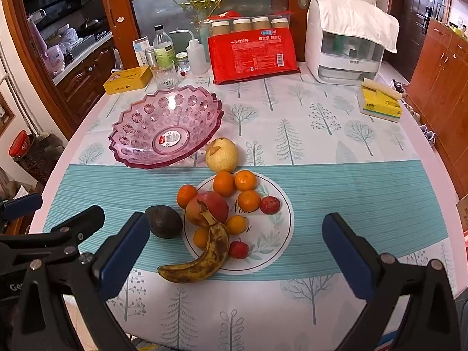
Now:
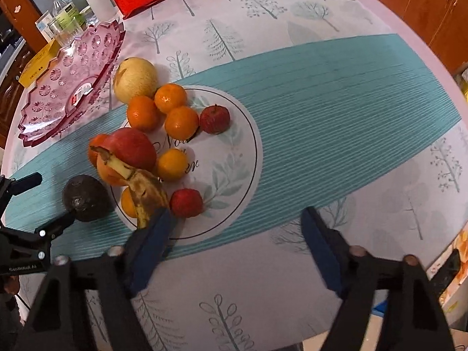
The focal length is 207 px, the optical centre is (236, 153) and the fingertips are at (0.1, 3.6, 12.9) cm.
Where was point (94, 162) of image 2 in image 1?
[183, 204]
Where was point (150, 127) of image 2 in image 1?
[227, 195]
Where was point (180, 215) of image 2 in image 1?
[233, 256]
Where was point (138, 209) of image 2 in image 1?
[211, 244]
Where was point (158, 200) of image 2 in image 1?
[225, 244]
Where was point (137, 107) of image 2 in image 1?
[222, 179]
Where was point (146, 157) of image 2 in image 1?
[223, 215]
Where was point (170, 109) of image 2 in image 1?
[244, 189]
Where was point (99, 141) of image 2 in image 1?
[191, 192]
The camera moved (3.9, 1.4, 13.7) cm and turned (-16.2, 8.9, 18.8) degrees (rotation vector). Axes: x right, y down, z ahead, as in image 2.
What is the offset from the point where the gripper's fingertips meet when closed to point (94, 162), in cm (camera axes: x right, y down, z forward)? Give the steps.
Same point in image 1: (183, 204)
Lens distortion: too large to triangulate
Depth ≈ 21.3 cm
Right of the camera ≈ -17.5 cm
Down from the camera ≈ 1.2 cm
From the fingertips = (right, down, depth) − fingertips = (-17.5, 1.2, 21.3) − (0.1, 3.6, 12.9) = (-17.6, -2.4, 8.4) cm
Between the fingers? no
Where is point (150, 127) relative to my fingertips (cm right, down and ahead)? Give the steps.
Same point in image 1: (227, 195)
Lens distortion: too large to triangulate
Depth ≈ 23.7 cm
Right of the camera ≈ -10.5 cm
Down from the camera ≈ -3.1 cm
From the fingertips = (right, down, depth) − fingertips = (-10.5, -3.1, 23.7) − (0.1, 3.6, 12.9) = (-10.6, -6.7, 10.8) cm
Between the fingers? no
